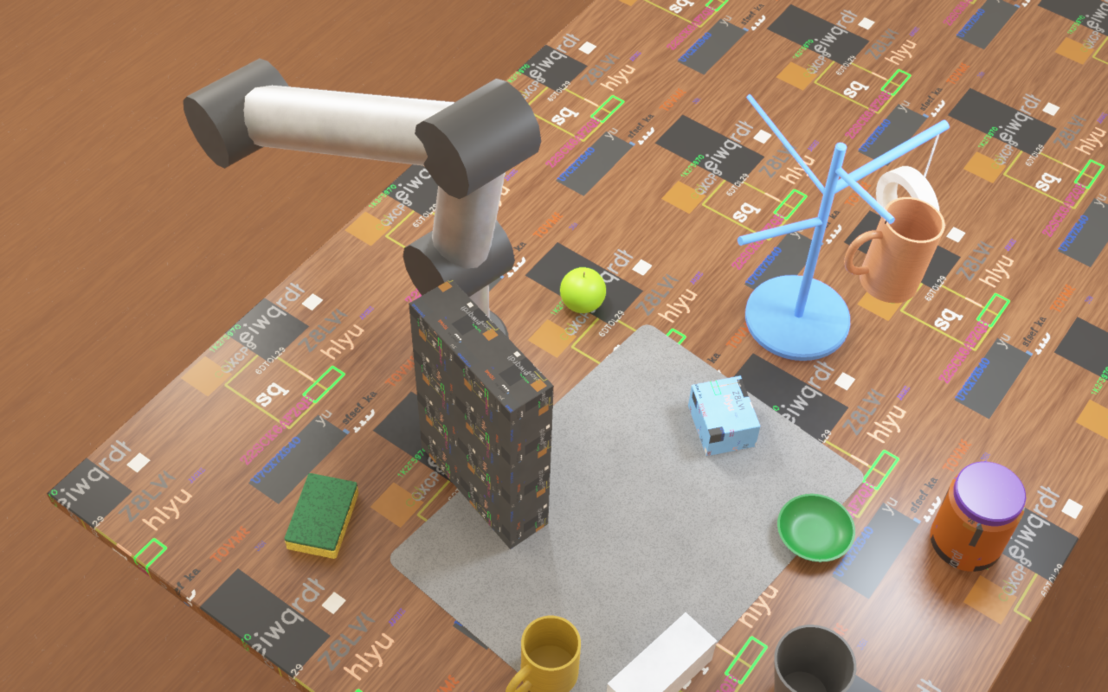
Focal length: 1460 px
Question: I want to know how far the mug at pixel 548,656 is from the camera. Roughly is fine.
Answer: 6 feet.

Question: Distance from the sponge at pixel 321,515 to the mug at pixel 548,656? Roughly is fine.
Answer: 1 foot.

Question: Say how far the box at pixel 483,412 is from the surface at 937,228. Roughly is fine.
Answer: 2 feet.

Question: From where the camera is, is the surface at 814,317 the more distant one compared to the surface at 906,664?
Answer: Yes.

